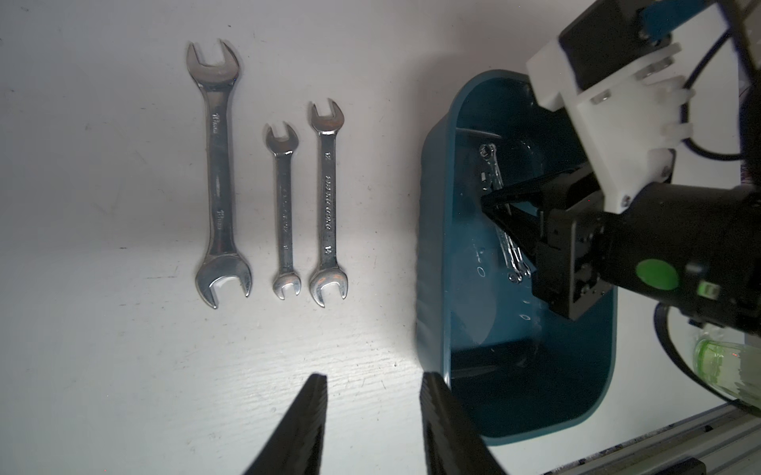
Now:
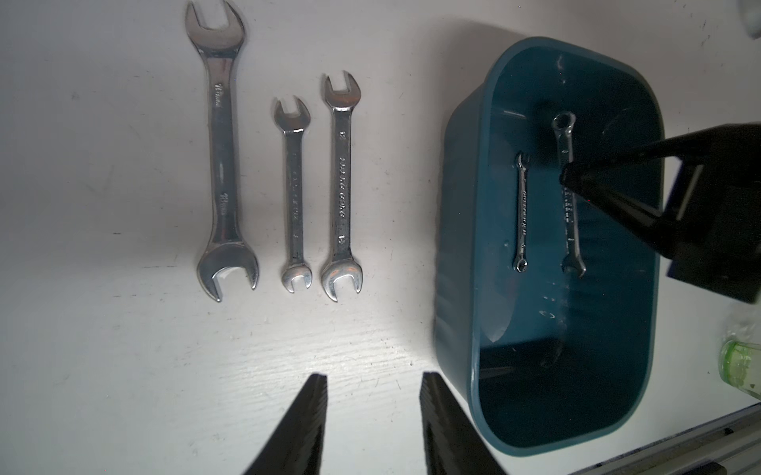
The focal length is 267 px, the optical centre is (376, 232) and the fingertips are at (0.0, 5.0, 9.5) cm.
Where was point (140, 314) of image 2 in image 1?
[143, 321]
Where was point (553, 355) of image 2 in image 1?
[531, 355]
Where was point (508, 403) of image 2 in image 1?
[488, 400]
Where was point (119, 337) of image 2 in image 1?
[123, 343]
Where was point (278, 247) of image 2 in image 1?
[269, 258]
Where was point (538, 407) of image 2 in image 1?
[515, 403]
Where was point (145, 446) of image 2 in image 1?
[145, 445]
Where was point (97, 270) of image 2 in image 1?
[104, 282]
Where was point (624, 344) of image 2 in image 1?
[591, 342]
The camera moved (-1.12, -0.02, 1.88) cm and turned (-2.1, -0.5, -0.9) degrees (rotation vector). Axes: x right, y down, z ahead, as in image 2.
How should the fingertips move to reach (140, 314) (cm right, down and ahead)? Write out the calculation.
Same point in image 1: (143, 321)
Lens distortion: small
With the camera's turn undone = (143, 321) rotated by (2.1, 0.5, 0.9) degrees = (148, 306)
Parallax in x = 148 − 140 = 8 px, too small to triangulate
Depth by eye ≈ 15.9 cm
Right of the camera ≈ -14.1 cm
Down from the camera ≈ 4.6 cm
From the fingertips = (right, down, depth) − fingertips = (-14.1, 4.6, 15.9) − (0.0, 5.0, 9.5) = (-14.1, -0.4, 6.4) cm
Would the fingertips close on that exact spot? no
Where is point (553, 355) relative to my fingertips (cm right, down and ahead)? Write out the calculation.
Same point in image 1: (531, 355)
Lens distortion: small
With the camera's turn undone = (531, 355) rotated by (2.1, 0.5, 0.9) degrees = (530, 346)
Parallax in x = 530 − 553 = -23 px
Pixels from centre = 530 − 376 = 154 px
Depth = (focal length × move right − pixels from centre × move ahead) ÷ parallax = (267 × (-1.12) − 154 × 1.88) ÷ (-23) = (-299.04 − 289.52) ÷ (-23) = -588.56 ÷ (-23) = 25.6 cm
Right of the camera ≈ 17.0 cm
Down from the camera ≈ 11.0 cm
From the fingertips = (right, down, depth) − fingertips = (17.0, 11.0, 25.6) − (0.0, 5.0, 9.5) = (17.0, 6.0, 16.1) cm
Would the fingertips close on that exact spot? no
